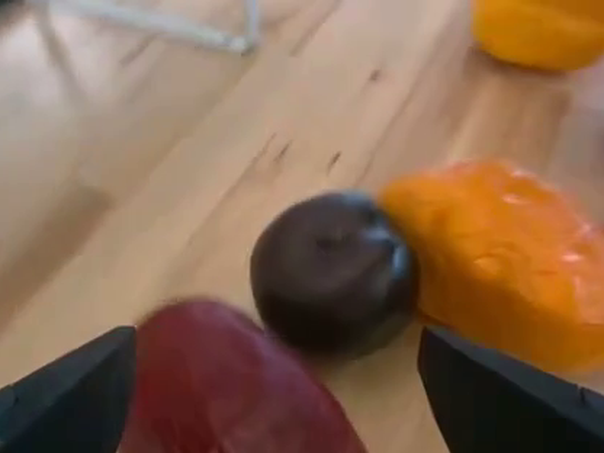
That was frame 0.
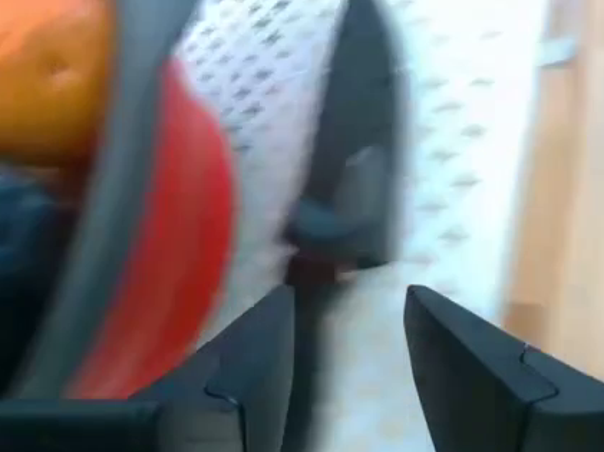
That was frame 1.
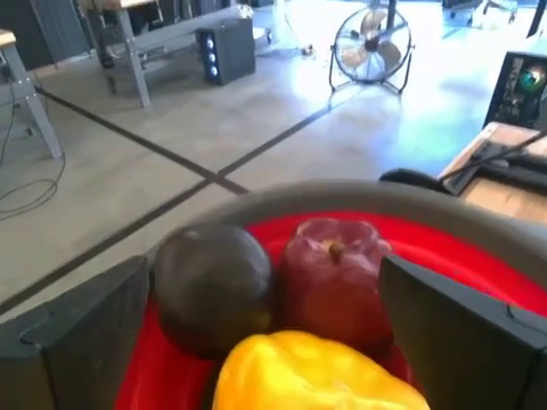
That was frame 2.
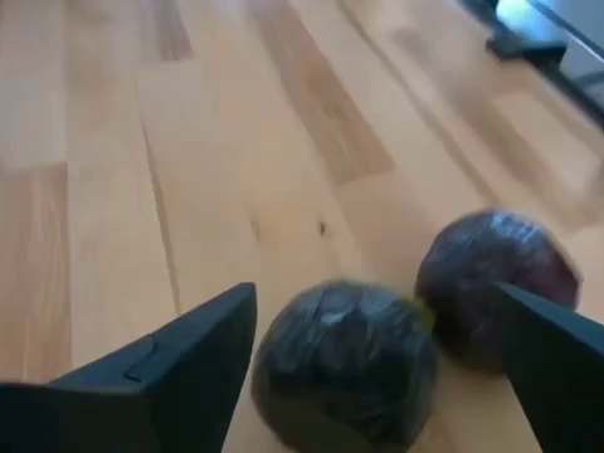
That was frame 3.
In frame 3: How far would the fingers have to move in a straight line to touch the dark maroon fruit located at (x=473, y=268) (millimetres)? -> 52 millimeters.
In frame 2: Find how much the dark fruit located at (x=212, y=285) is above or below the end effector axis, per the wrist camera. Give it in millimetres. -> 20 millimeters down.
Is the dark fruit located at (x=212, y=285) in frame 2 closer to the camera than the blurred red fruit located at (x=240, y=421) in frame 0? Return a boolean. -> False
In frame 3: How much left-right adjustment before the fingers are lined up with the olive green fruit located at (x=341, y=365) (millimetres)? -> 11 millimeters left.
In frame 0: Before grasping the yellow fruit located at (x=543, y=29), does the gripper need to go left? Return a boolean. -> False
